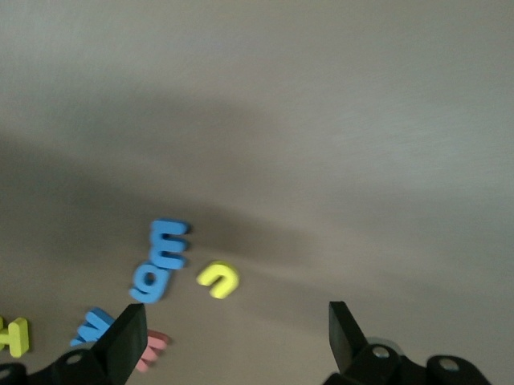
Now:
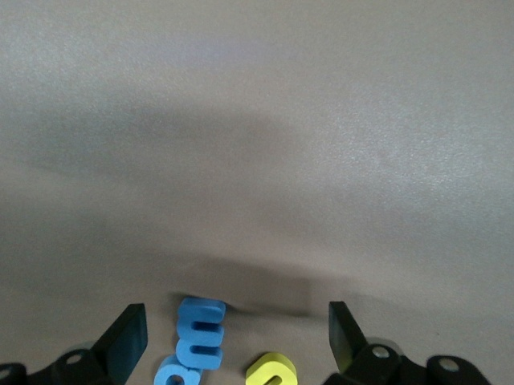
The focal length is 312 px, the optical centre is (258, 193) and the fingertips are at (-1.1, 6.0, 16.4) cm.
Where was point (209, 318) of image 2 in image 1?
[176, 232]
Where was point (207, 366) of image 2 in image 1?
[173, 267]
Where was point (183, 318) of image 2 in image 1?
[155, 230]
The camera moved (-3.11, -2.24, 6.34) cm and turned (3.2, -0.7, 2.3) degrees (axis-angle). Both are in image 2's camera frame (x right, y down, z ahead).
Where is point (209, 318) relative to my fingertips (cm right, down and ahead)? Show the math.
In image 1: (176, 232)
Lens distortion: small
With the camera's turn undone = (176, 232) rotated by (-3.2, 0.7, -2.3) degrees = (181, 253)
Disparity in y = 253 − 318 = -65 px
Pixels from centre = 253 − 193 = 60 px
Depth = (focal length × move down − pixels from centre × move ahead) / disparity = (312 × (-2.24) − 60 × 6.34) / (-65) = (-698.88 − 380.4) / (-65) = -1079.28 / (-65) = 16.6 cm
Right of the camera = (x − centre x) × depth / focal length = (209 − 258) × 16.6 / 312 = -2.6 cm
Down from the camera = (y − centre y) × depth / focal length = (318 − 193) × 16.6 / 312 = 6.7 cm
From the fingertips = (right, down, depth) − fingertips = (-2.6, 6.7, 16.6) − (-1.1, 6.0, 16.4) = (-1.5, 0.7, 0.2) cm
Would closing now pinch that exact spot? yes
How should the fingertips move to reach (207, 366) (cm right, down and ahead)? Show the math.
In image 1: (173, 267)
Lens distortion: small
With the camera's turn undone = (173, 267) rotated by (-3.2, 0.7, -2.3) degrees = (179, 289)
Disparity in y = 289 − 366 = -77 px
Pixels from centre = 289 − 193 = 96 px
Depth = (focal length × move down − pixels from centre × move ahead) / disparity = (312 × (-2.24) − 96 × 6.34) / (-77) = (-698.88 − 608.64) / (-77) = -1307.52 / (-77) = 17.0 cm
Right of the camera ≈ -2.8 cm
Down from the camera ≈ 9.6 cm
From the fingertips = (right, down, depth) − fingertips = (-2.8, 9.6, 17.0) − (-1.1, 6.0, 16.4) = (-1.7, 3.6, 0.6) cm
Would closing now pinch that exact spot? no
